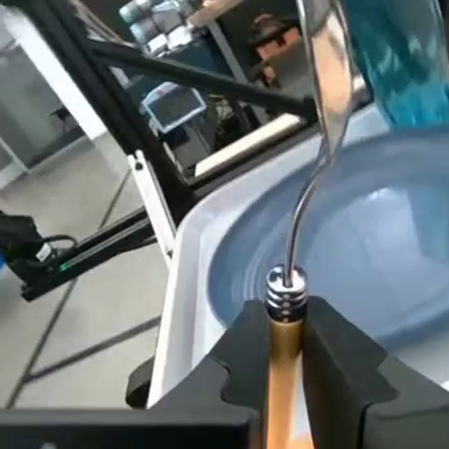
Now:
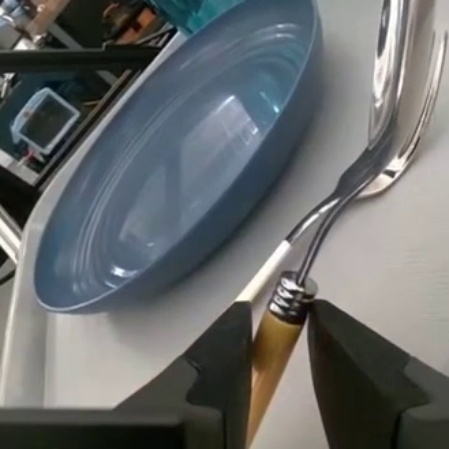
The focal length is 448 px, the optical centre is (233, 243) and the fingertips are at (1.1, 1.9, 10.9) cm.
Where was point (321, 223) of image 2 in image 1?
out of view
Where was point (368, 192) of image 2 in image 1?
out of view
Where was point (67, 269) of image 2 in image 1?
[236, 295]
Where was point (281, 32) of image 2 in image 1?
out of view
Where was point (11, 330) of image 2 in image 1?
[170, 320]
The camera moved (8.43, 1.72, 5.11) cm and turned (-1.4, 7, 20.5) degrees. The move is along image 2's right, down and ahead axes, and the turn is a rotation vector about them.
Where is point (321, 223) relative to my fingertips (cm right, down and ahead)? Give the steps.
In image 1: out of view, so can't triangulate
Depth ≈ 17.5 cm
Right of the camera = (x - centre x) · depth / focal length = (321 - 233) · 17.5 / 448 = 3.4 cm
Down from the camera = (y - centre y) · depth / focal length = (223 - 243) · 17.5 / 448 = -0.8 cm
From the fingertips = (right, down, depth) - fingertips = (3.4, -0.8, 17.5) - (1.1, 1.9, 10.9) = (2.3, -2.7, 6.6) cm
Between the fingers? no
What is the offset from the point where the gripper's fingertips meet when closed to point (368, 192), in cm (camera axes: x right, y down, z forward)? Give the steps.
In image 1: out of view, so can't triangulate
Depth ≈ 17.6 cm
Right of the camera = (x - centre x) · depth / focal length = (368 - 233) · 17.6 / 448 = 5.3 cm
Down from the camera = (y - centre y) · depth / focal length = (192 - 243) · 17.6 / 448 = -2.0 cm
From the fingertips = (right, down, depth) - fingertips = (5.3, -2.0, 17.6) - (1.1, 1.9, 10.9) = (4.2, -3.9, 6.7) cm
Between the fingers? no
